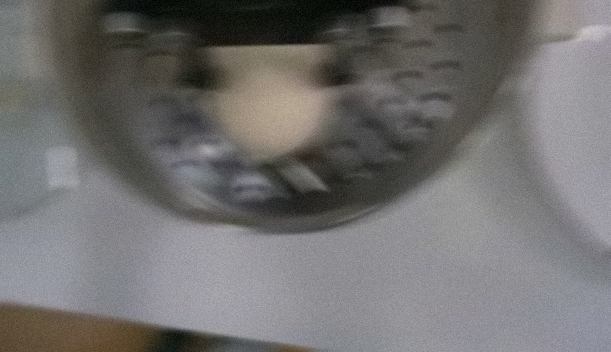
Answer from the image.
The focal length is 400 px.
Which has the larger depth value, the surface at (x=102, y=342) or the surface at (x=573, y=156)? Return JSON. {"value": "surface at (x=102, y=342)"}
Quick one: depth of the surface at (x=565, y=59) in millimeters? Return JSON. {"value_mm": 408}
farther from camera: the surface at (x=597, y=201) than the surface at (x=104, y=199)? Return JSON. {"value": false}
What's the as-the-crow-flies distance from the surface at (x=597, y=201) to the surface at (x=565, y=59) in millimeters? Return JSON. {"value_mm": 143}
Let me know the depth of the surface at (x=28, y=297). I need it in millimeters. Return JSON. {"value_mm": 443}
